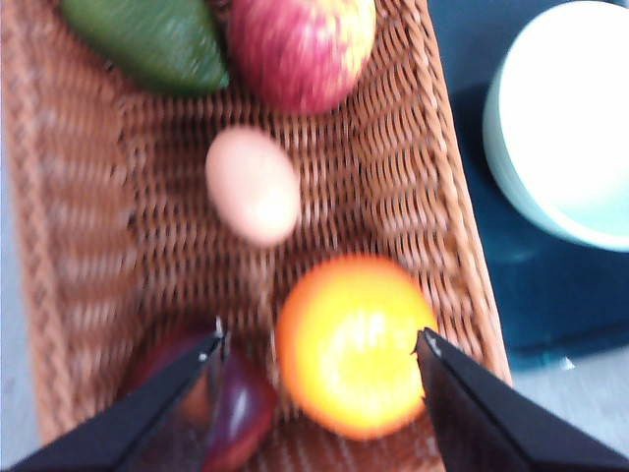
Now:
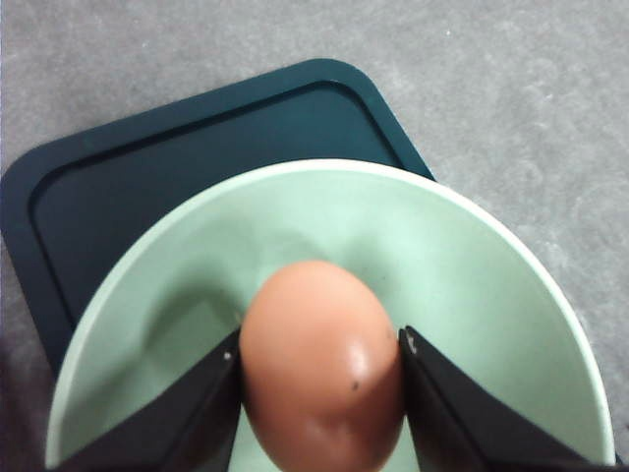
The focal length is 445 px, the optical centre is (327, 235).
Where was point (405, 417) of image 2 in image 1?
on the gripper
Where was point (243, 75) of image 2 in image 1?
out of view
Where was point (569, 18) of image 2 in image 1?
out of view
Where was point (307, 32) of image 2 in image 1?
out of view
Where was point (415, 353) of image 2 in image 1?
on the gripper
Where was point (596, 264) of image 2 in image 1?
out of view
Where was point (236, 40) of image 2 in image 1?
out of view
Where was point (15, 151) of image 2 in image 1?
out of view
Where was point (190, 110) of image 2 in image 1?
out of view
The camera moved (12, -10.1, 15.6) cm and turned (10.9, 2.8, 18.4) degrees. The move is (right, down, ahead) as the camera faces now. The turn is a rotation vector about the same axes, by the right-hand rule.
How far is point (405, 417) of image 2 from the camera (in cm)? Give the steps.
Match in image 1: it moves with the camera, so can't triangulate
Depth ≈ 11.0 cm
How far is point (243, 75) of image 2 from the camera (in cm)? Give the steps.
Match in image 1: out of view, so can't triangulate
Depth ≈ 21.4 cm
